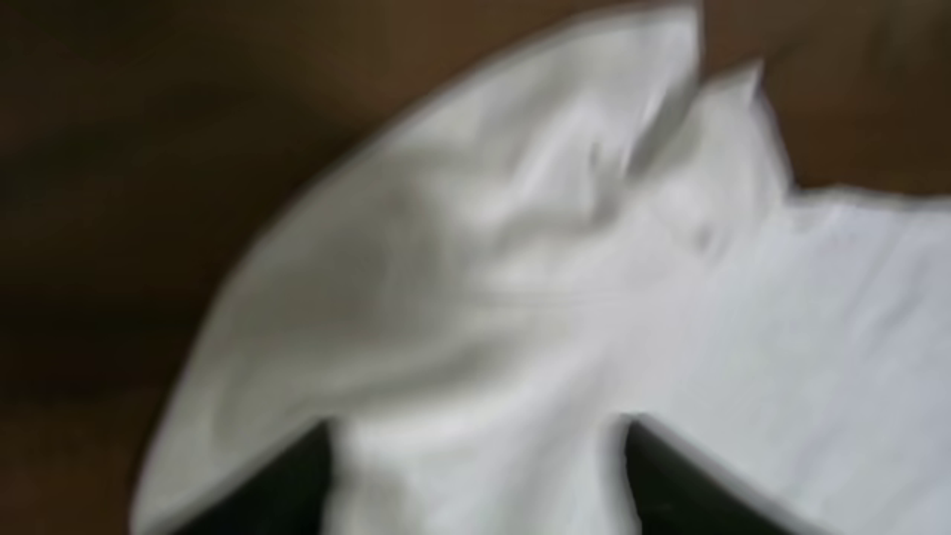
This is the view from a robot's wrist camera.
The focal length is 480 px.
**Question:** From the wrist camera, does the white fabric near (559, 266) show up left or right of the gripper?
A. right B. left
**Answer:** A

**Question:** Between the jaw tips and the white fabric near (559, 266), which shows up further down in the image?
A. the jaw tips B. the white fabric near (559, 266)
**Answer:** A

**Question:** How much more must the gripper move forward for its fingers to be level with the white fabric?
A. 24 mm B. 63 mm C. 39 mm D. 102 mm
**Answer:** D

